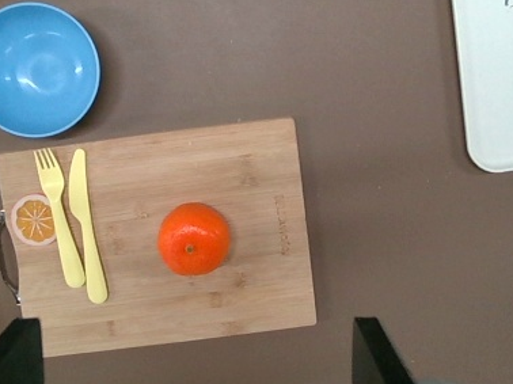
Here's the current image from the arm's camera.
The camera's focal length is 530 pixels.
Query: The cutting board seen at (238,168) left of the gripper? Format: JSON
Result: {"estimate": false}
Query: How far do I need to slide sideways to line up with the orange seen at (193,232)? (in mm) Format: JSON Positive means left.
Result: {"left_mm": 29}
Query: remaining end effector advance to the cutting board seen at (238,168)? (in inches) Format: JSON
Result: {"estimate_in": 16.2}
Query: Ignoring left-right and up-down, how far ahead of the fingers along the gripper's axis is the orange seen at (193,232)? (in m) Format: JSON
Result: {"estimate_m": 0.355}
